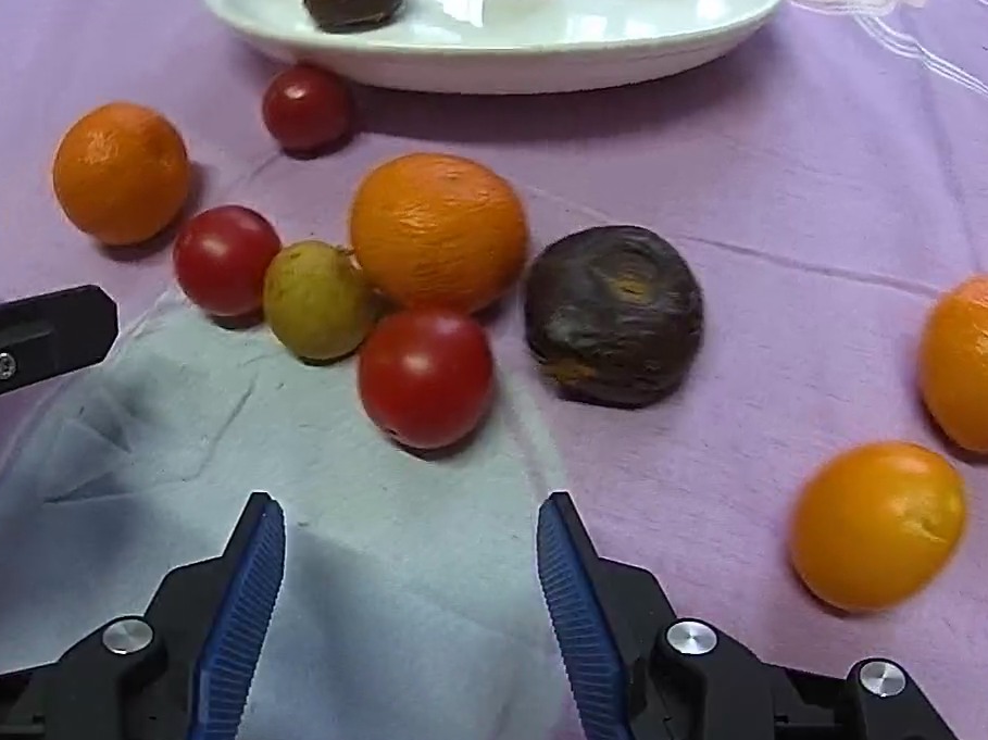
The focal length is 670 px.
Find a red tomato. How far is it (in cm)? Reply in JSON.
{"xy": [307, 107], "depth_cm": 20.6}
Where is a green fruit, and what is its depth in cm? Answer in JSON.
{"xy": [317, 299], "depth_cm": 15.7}
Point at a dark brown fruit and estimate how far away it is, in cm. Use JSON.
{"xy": [613, 315], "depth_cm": 14.1}
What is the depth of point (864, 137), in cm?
19.8
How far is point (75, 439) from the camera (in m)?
0.163
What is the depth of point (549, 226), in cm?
18.8
